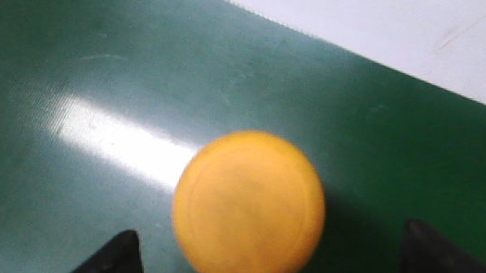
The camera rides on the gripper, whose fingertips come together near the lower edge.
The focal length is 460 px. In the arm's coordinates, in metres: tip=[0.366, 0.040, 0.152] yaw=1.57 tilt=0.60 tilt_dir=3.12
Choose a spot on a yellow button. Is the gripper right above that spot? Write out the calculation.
Yellow button: at (249, 206)
Spot straight below the gripper: (279, 261)
Error right in the picture ≈ -0.007 m
Error up in the picture ≈ 0.013 m
Picture right, in the arm's axes = (cos(yaw), sin(yaw)) = (cos(1.57), sin(1.57)) = (0.001, 1.000)
Picture up, in the arm's axes = (-sin(yaw), cos(yaw)) = (-1.000, 0.001)
Move = error right × picture right + error up × picture up = -0.007 × (0.001, 1.000) + 0.013 × (-1.000, 0.001) = (-0.013, -0.007) m
Goal = tip + move = (0.366, 0.040) + (-0.013, -0.007) = (0.353, 0.033) m
Distance to move = √((-0.013)² + (-0.007)²) = 0.015 m
Lined up (within 0.02 m)? 0.015 < 0.02, so yes
